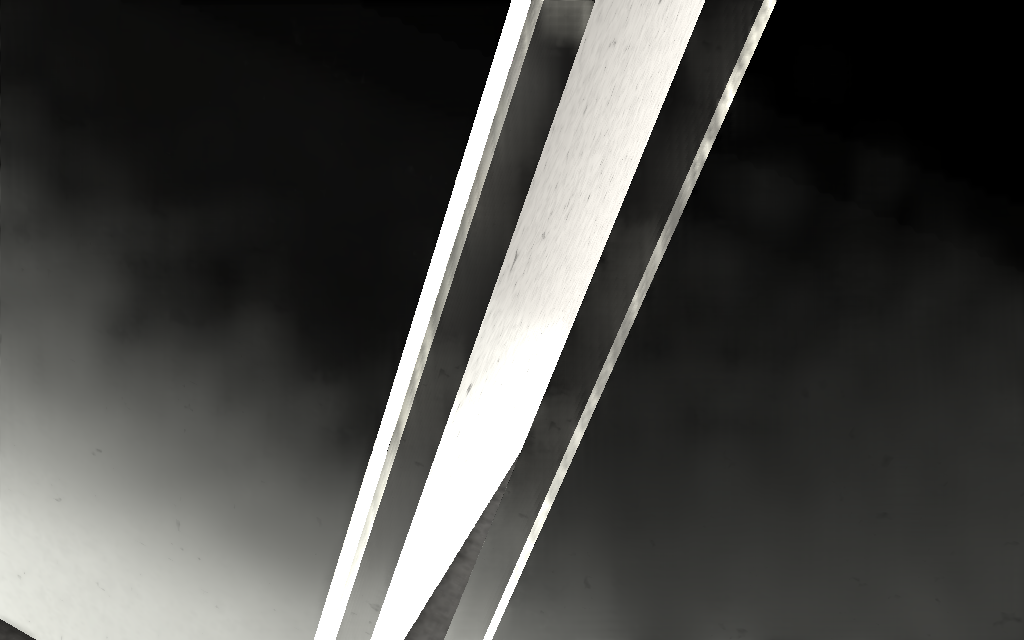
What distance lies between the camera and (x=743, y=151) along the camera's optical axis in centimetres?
117.8

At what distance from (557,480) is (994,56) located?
39.56 inches

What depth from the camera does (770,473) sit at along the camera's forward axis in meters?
1.33

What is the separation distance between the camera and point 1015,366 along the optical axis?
1162mm

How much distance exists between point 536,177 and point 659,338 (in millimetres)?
359

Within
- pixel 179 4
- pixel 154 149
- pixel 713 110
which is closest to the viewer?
pixel 713 110

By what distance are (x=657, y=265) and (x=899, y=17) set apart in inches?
20.13

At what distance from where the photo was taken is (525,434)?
346.3cm

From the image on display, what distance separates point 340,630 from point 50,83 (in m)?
1.33

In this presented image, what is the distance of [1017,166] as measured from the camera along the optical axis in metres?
1.08

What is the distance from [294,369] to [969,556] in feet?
3.99

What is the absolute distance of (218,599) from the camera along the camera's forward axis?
1.86m

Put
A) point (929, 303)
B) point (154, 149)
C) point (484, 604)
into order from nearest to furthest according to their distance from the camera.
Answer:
point (929, 303) → point (154, 149) → point (484, 604)

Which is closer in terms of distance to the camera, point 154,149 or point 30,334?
point 154,149

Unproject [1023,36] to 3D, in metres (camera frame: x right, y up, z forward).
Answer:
(0.651, 0.361, 1.027)

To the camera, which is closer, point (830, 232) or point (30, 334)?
point (830, 232)

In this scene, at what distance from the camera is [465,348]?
1549 millimetres

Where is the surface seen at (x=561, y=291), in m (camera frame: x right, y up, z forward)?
(0.152, 0.088, 2.479)

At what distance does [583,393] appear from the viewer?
4.932 ft

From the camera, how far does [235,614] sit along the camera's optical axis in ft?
6.09

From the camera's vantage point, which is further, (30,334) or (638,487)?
(30,334)

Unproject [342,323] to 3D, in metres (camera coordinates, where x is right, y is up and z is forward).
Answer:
(-0.314, -0.006, 1.496)

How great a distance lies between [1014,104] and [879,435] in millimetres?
511
